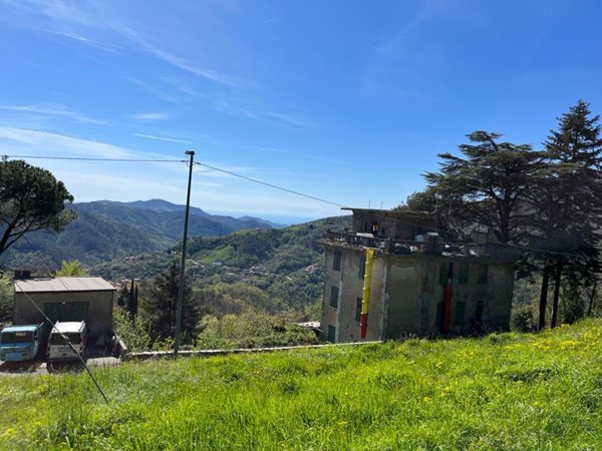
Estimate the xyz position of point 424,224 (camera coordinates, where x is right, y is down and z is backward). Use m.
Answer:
(9.20, -0.04, -29.33)

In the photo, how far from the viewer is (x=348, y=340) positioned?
26078 mm

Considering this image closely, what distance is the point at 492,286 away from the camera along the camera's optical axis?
89.5 ft

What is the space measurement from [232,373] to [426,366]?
4646mm

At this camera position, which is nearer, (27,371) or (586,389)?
(586,389)

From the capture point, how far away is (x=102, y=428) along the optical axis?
5.61 meters

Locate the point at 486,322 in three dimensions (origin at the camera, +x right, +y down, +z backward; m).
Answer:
(12.72, 6.65, -27.14)

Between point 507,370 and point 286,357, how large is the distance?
21.7ft

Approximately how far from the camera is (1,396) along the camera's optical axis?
324 inches

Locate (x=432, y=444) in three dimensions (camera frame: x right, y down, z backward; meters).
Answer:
(1.47, 2.44, -4.39)

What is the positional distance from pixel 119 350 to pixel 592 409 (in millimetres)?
20151

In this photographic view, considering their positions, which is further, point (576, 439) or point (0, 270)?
point (0, 270)

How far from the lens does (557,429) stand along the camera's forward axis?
4.62 meters

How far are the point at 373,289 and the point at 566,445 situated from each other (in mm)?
19685

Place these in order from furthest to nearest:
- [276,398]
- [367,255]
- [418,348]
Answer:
[367,255] → [418,348] → [276,398]

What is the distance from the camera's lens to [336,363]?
1104 cm

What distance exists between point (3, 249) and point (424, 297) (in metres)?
30.7

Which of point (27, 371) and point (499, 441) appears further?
point (27, 371)

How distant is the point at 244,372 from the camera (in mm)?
9922

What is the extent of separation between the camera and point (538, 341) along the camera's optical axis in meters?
11.3

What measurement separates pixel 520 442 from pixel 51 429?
19.8ft

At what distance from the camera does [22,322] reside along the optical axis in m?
21.9

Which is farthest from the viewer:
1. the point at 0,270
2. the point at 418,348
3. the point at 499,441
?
the point at 0,270
